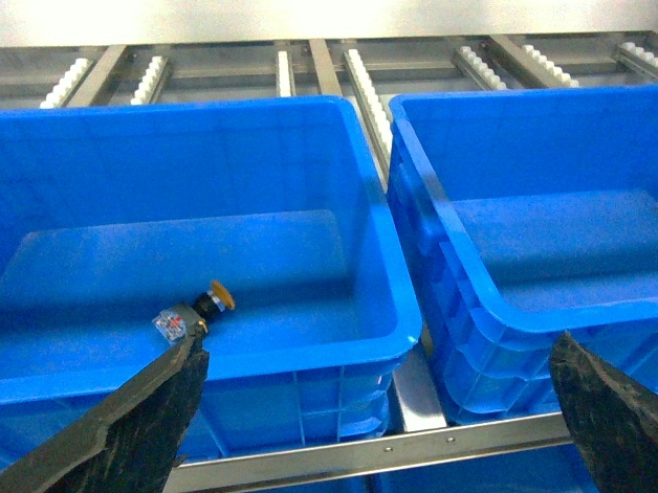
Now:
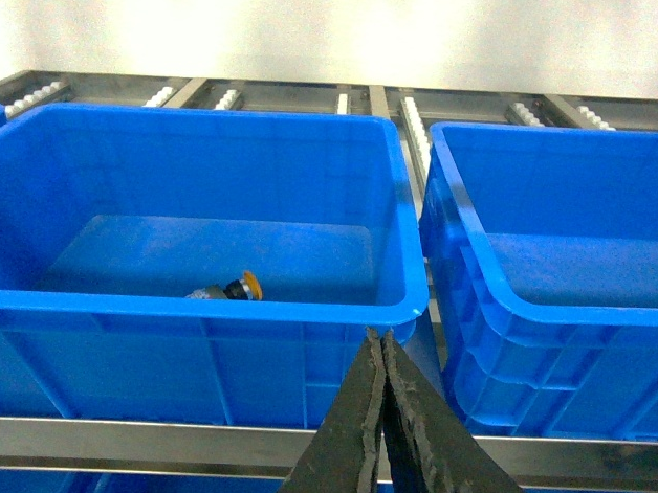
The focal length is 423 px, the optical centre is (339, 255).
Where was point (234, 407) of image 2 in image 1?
[227, 438]
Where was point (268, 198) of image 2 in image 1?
[223, 192]
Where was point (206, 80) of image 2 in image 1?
[126, 47]
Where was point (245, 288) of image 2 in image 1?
[215, 300]
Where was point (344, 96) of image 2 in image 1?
[283, 54]
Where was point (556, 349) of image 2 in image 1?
[547, 347]
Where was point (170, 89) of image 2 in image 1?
[84, 61]
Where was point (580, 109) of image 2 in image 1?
[526, 48]
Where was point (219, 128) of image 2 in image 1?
[156, 125]
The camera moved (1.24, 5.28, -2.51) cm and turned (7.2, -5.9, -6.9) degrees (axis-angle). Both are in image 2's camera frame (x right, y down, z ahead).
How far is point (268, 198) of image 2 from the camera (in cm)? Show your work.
In image 1: (223, 192)
Lens distortion: small
Corrected for the turn = (223, 192) rotated by (-7.2, 5.9, 6.9) degrees = (275, 236)
Shift in y = 236 − 198 = 38 px
Pixels from centre = 236 − 255 = -19 px
Depth = (focal length × move down − pixels from centre × move ahead) ÷ shift = (423 × 5.28 − (-19) × (-2.51)) ÷ 38 = (2233.44 − 47.69) ÷ 38 = 2185.75 ÷ 38 = 57.5 cm
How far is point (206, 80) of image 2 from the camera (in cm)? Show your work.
In image 1: (126, 47)
Lens distortion: small
Corrected for the turn = (126, 47) rotated by (-7.2, 5.9, 6.9) degrees = (208, 97)
Shift in y = 97 − 80 = 17 px
Pixels from centre = 97 − 255 = -158 px
Depth = (focal length × move down − pixels from centre × move ahead) ÷ shift = (423 × 5.28 − (-158) × (-2.51)) ÷ 17 = (2233.44 − 396.58) ÷ 17 = 1836.86 ÷ 17 = 108.1 cm
